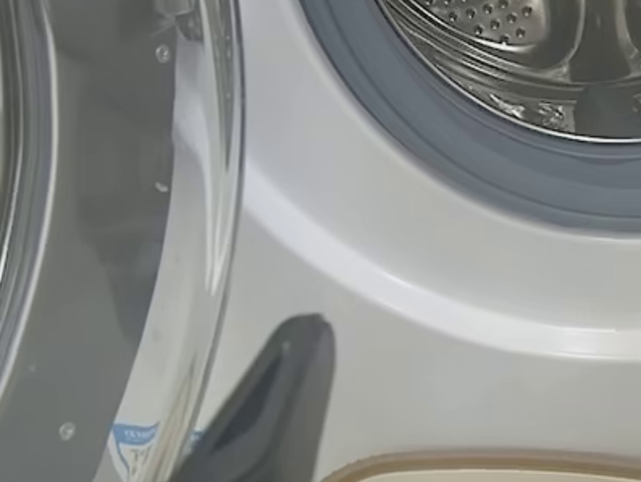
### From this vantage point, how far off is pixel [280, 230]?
The camera is 41.0 centimeters from pixel [280, 230].

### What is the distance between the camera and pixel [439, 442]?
I'd estimate 48.8 centimeters.

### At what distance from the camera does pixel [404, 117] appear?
38.0 centimeters, roughly.

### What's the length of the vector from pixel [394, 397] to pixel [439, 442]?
Approximately 4.7 centimeters.

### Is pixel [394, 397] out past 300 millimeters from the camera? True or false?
True

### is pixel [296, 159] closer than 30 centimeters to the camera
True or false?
False

